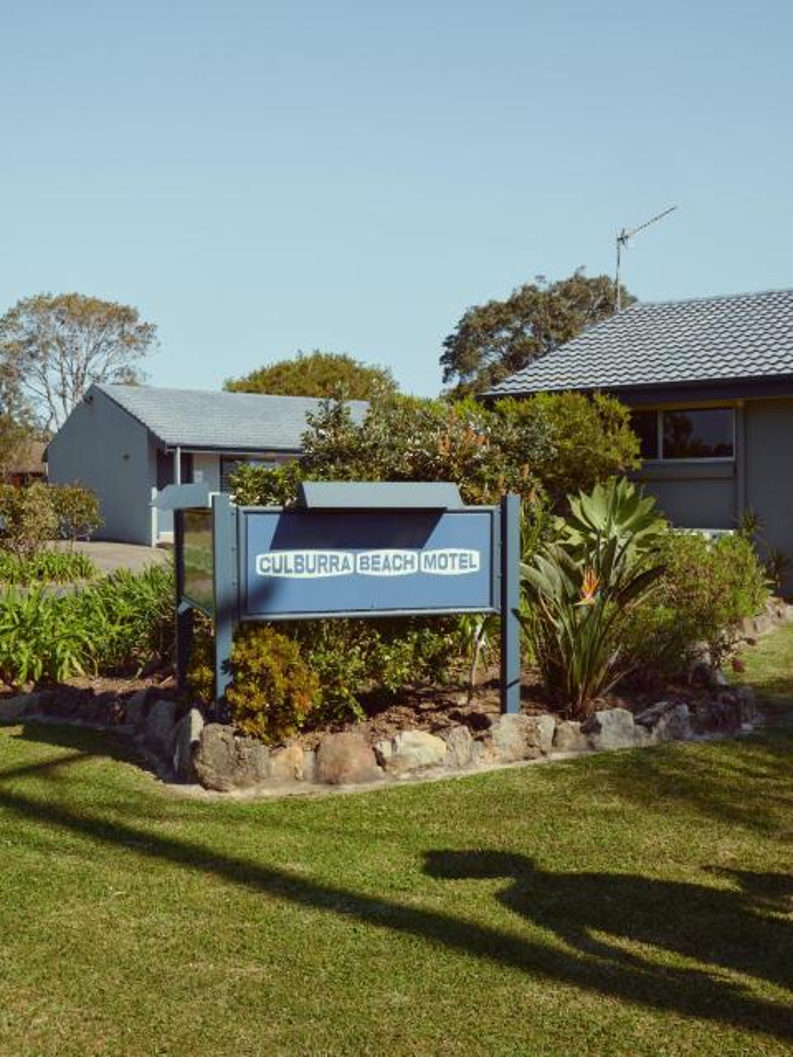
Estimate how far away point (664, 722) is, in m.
7.613
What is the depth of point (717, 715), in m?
7.836
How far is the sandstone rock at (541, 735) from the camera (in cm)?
727.0
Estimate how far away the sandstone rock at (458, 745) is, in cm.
696.3
